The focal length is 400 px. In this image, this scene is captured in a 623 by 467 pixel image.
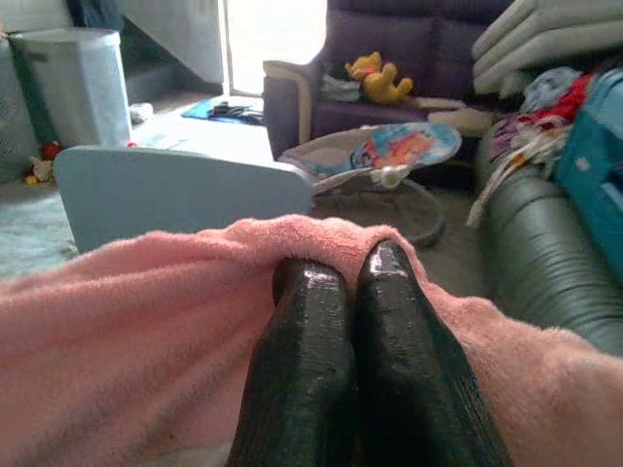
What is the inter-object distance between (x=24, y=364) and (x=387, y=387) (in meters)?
0.090

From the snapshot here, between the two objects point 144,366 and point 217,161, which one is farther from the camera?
point 217,161

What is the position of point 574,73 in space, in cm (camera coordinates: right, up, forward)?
(81.5, 49.1, 123.0)

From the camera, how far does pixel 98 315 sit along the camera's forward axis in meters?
0.094

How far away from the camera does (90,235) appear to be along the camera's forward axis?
0.590m

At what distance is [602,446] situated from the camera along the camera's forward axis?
72 millimetres

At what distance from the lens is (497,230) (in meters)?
1.057

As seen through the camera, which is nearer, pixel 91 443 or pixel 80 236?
pixel 91 443

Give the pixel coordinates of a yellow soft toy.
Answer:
(376, 79)

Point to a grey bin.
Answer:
(73, 83)

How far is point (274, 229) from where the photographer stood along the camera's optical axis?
93mm

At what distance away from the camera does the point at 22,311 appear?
0.313ft

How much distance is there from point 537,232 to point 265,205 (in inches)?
25.90

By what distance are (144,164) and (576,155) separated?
35.88 inches

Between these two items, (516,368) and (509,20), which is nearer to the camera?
(516,368)

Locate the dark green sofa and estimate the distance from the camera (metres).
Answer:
[545, 243], 0.836 metres

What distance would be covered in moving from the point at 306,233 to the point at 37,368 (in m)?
0.074

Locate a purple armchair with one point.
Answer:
(389, 50)

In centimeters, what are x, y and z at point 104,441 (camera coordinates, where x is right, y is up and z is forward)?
(-4.7, -4.8, 8.9)

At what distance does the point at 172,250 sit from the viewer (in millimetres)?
104

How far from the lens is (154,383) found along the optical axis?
94 millimetres

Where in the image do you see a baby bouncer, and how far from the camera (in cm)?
(389, 151), 158.1 cm
